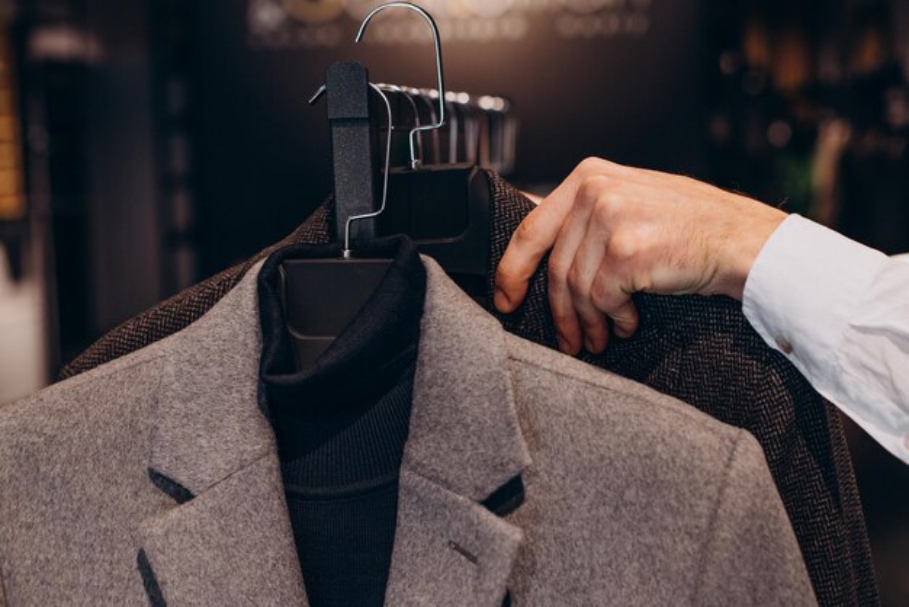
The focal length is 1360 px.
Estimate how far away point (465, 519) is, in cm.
74.9
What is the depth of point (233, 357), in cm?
77.2
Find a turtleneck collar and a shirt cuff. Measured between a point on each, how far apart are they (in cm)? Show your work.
Turtleneck collar: at (346, 376), depth ≈ 75.6 cm
Shirt cuff: at (808, 291), depth ≈ 73.3 cm
Offset in the image plane ≈ 25.5 cm
Depth offset = 75.6 - 73.3 = 2.3 cm
Distance = √(offset in the image plane² + depth offset²) = √(25.5² + 2.3²) = 25.6 cm
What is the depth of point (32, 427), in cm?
76.2
